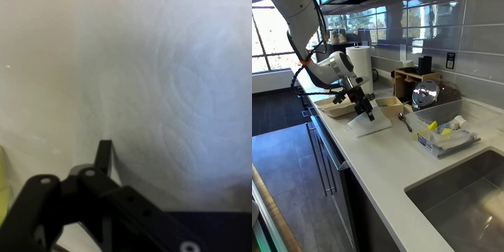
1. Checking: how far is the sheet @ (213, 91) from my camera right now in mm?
132
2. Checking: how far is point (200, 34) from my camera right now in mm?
127
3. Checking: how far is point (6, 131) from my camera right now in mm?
298
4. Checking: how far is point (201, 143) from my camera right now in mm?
142
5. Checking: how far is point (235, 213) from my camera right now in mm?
95
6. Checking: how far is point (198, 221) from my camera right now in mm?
90
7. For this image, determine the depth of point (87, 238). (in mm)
309
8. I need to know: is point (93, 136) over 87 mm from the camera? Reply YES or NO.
YES
